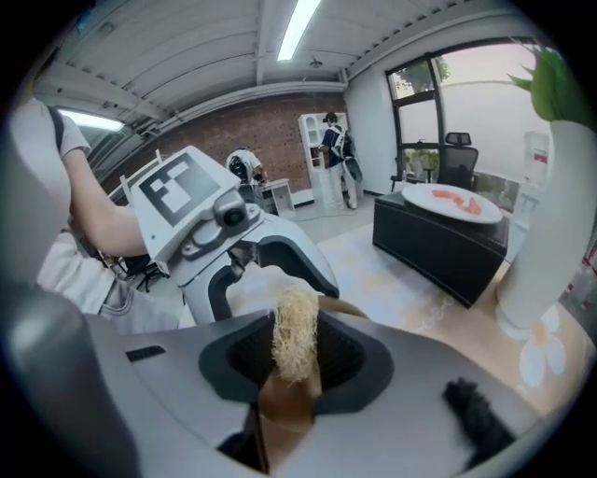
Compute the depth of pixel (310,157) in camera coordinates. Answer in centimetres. 275.1 centimetres
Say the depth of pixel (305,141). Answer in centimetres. 261.9 centimetres
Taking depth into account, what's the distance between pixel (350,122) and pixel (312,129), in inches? 45.9 inches
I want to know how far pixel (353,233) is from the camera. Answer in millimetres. 325 millimetres
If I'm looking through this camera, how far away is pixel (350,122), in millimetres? 2724 millimetres
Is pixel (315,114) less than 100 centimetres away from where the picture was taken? nope
